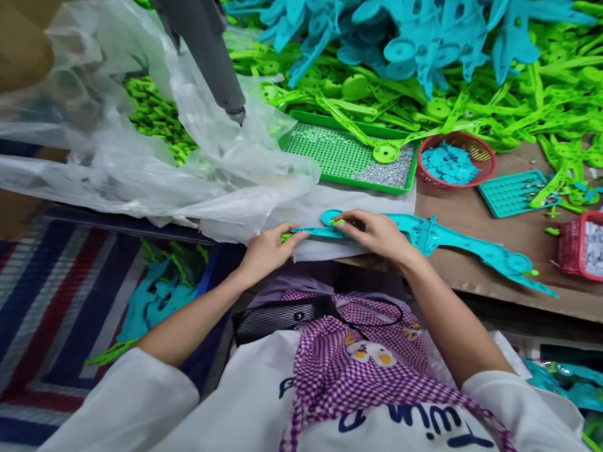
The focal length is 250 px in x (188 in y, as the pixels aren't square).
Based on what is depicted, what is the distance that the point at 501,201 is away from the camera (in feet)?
1.39

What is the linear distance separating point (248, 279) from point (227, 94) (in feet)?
0.98

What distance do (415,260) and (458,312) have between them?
0.10m

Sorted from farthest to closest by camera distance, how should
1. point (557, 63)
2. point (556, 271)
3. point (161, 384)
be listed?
1. point (557, 63)
2. point (556, 271)
3. point (161, 384)

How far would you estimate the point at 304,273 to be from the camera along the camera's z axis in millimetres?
509

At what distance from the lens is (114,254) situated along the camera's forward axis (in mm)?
1169

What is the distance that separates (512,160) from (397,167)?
0.780 ft

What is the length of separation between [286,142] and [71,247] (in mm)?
981

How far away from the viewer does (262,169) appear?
34.1cm

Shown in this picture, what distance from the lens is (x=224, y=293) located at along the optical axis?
13.18 inches

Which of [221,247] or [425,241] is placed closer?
[425,241]

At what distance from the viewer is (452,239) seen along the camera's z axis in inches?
15.83

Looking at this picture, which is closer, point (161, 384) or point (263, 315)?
point (161, 384)

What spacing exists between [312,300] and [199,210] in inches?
12.65

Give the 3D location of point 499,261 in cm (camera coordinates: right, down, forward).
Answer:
(33.2, 7.9, 38.9)

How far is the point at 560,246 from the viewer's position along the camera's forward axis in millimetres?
400

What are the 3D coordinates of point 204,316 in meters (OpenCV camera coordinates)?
(-0.124, 0.155, 0.330)

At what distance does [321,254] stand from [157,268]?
2.868ft

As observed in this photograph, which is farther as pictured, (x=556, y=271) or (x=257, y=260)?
(x=556, y=271)

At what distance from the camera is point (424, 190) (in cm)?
43.7

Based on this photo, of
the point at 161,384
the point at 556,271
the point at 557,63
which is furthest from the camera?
the point at 557,63

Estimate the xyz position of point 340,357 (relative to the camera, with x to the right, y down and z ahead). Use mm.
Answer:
(44, 194, 267)

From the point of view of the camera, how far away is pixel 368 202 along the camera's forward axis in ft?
1.44
